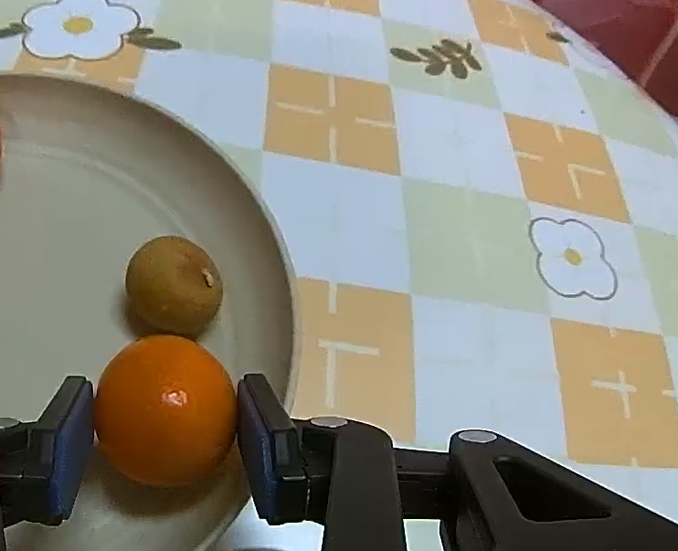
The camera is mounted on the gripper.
> Along the viewing direction, how far away is pixel (291, 87)? In m, please.
0.285
> Along the viewing direction, how far away is pixel (663, 132)? In m, please.
0.336
> What's the z-distance of pixel (552, 29) from the camera? In m, please.
0.371
> I want to know how far pixel (74, 403) is from the camera. In m, please.
0.115
> whats closer to the camera pixel (12, 131) or pixel (61, 423)
pixel (61, 423)
> Compute the norm of the vector from pixel (12, 131) to pixel (61, 423). In m, please.
0.155
